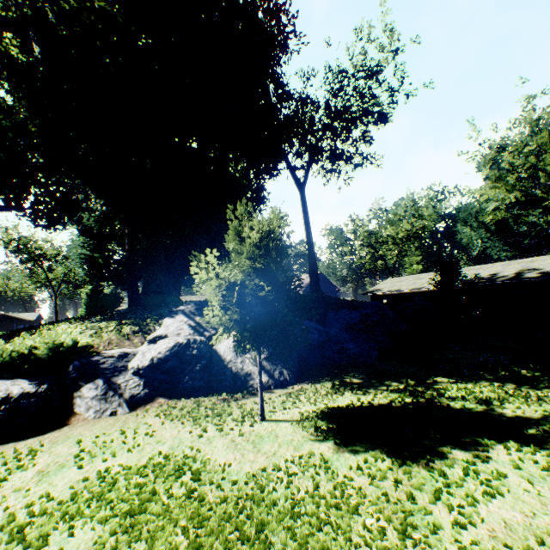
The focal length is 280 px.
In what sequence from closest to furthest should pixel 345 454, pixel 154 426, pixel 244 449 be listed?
pixel 345 454 < pixel 244 449 < pixel 154 426

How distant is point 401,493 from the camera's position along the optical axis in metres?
3.62

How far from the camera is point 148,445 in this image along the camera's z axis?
543 centimetres

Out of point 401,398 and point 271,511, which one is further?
point 401,398

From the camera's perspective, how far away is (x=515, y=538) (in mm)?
2834

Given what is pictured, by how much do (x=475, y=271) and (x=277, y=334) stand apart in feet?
110

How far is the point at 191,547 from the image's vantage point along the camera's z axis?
9.70 ft

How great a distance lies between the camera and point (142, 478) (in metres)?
4.35

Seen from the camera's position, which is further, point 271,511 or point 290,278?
point 290,278

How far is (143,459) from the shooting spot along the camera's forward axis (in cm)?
493

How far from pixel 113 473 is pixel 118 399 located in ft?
11.2

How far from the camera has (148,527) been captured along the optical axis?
3.33 meters

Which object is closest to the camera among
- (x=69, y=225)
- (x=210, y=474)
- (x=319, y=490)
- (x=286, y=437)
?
(x=319, y=490)

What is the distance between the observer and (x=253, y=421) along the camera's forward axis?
20.2ft

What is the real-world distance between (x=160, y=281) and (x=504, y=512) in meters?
24.7

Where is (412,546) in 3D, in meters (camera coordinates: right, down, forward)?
(1.40, 2.77, 2.80)

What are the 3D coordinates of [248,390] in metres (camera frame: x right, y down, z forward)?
(-0.81, 3.59, 8.55)

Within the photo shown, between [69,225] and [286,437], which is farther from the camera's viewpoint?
[69,225]

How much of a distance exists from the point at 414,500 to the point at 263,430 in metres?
3.09

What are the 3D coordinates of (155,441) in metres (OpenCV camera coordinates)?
(-2.42, 3.38, 5.60)

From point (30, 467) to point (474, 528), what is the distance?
6.86 metres

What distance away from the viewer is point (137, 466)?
15.0 feet

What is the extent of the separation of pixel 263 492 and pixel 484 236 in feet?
272
